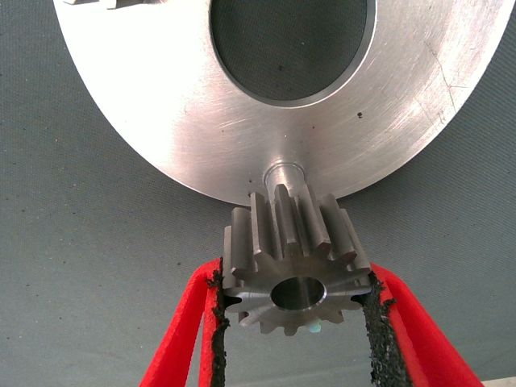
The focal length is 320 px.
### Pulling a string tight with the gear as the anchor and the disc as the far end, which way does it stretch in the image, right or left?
Left

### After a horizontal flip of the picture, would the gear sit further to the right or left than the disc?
Left

